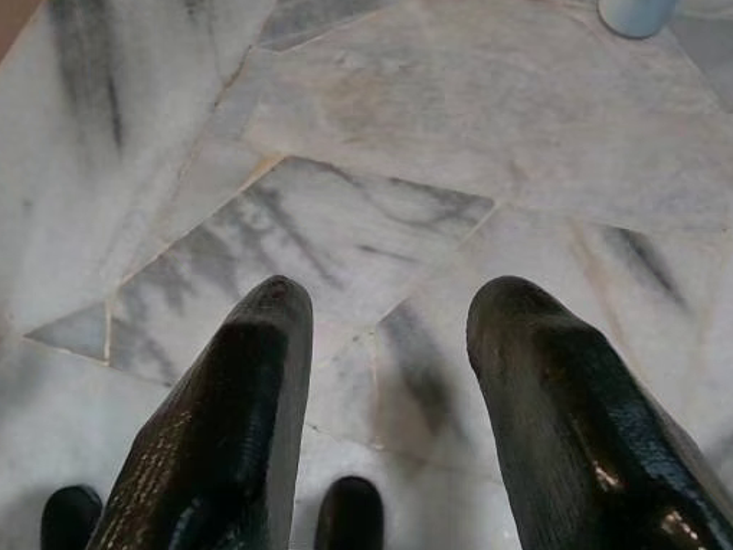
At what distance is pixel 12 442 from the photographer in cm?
64.7

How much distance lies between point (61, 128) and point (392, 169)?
0.443 meters

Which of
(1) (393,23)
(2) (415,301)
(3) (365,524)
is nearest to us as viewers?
(3) (365,524)

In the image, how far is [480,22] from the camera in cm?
77.2

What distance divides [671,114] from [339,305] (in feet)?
1.558

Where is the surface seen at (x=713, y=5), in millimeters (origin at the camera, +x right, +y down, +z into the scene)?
(460, -358, 775)

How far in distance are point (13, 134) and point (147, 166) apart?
200mm

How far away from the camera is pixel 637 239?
68.2 cm

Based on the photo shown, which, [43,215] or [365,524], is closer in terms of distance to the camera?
[365,524]

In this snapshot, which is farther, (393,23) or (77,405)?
(393,23)

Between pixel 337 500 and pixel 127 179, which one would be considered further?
pixel 127 179

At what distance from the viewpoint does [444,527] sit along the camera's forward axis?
61.5 centimetres

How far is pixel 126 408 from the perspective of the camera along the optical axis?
652 millimetres

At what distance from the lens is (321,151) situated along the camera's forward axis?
2.386ft

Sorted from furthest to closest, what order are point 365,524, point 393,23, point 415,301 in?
point 393,23 > point 415,301 > point 365,524

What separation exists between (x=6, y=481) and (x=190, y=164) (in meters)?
0.420

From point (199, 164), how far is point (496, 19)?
0.435 meters

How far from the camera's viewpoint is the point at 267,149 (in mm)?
732

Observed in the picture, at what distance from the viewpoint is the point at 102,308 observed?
2.244 ft

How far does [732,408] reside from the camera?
2.088 ft

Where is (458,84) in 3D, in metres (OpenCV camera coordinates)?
(0.118, -0.245, 0.747)

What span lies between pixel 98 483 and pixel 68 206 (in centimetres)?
33.8

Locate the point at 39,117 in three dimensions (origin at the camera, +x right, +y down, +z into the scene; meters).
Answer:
(-0.439, -0.212, 0.766)
